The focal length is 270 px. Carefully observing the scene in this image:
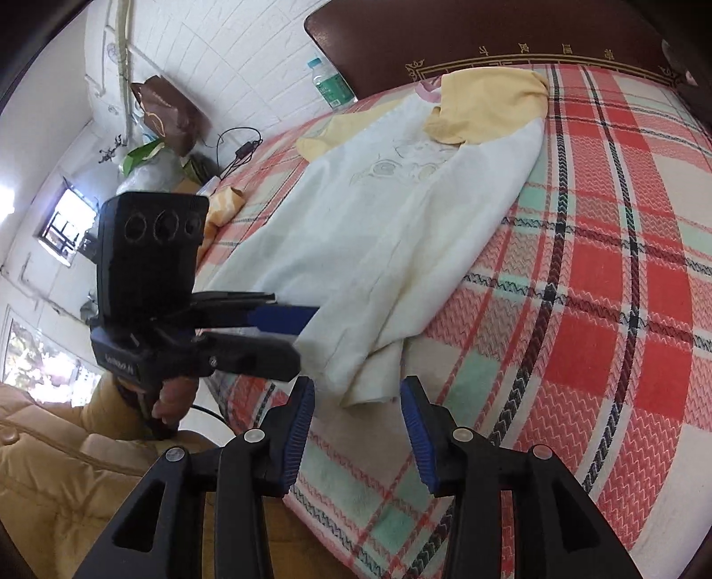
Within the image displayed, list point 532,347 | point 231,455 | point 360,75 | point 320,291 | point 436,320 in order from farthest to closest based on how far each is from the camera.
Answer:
point 360,75, point 320,291, point 436,320, point 532,347, point 231,455

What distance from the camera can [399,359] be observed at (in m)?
0.145

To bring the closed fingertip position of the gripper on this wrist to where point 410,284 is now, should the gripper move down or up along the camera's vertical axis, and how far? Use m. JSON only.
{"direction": "up", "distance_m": 0.052}

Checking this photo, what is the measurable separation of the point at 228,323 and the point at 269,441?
0.416 ft

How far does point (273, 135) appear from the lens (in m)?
0.781

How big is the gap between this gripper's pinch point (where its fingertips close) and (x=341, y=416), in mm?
35

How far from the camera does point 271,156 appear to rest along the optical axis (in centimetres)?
57.5

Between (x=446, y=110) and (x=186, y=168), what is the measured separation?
55.21 inches

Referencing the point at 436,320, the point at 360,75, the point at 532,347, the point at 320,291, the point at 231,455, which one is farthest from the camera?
the point at 360,75

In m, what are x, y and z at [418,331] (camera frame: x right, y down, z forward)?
(0.034, 0.011, 0.147)

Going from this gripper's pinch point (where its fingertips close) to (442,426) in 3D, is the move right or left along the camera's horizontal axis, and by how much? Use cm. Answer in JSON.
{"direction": "right", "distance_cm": 2.8}

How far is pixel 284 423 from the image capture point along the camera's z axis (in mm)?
86

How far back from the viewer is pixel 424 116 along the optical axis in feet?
0.845

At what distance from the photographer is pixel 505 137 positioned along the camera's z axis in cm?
17.3

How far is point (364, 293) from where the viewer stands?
0.488ft

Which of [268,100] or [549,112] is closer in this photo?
[549,112]

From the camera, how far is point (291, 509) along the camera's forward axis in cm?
13.8

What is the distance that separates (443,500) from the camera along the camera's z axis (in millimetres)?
98

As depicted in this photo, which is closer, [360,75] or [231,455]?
[231,455]

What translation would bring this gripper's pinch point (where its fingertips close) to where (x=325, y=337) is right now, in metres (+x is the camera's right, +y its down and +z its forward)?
(-0.018, -0.022, 0.017)

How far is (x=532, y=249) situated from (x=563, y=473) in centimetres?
12.5

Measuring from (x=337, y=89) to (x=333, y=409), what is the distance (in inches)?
25.49

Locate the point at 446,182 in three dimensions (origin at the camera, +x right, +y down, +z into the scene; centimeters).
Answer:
(6.4, -9.2, 17.3)

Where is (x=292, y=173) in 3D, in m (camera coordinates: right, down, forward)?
(-0.108, -0.231, 0.413)

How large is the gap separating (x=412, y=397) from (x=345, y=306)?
0.066 metres

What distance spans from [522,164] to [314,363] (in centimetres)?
20.1
